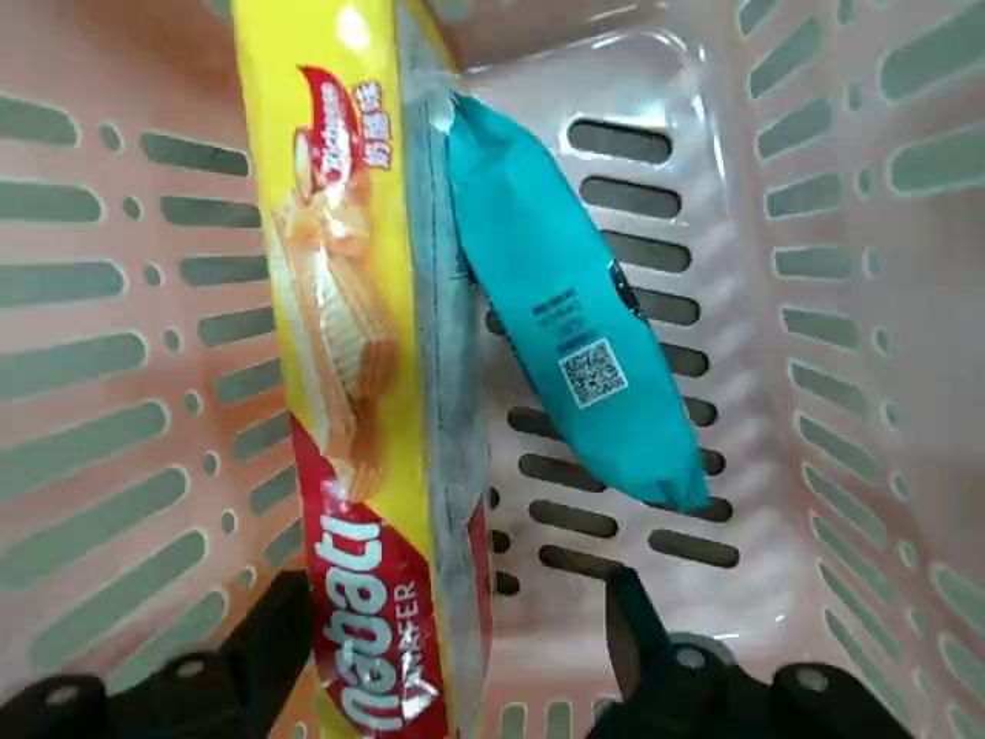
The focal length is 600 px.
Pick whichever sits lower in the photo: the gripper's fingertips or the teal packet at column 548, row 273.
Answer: the gripper's fingertips
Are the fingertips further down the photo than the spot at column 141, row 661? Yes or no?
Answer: no
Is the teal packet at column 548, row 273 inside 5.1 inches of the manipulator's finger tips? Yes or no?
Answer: yes
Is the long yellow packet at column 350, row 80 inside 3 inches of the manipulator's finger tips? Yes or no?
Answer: no
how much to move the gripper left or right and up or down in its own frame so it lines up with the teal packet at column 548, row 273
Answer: 0.9 inches to the right and 3.1 inches up
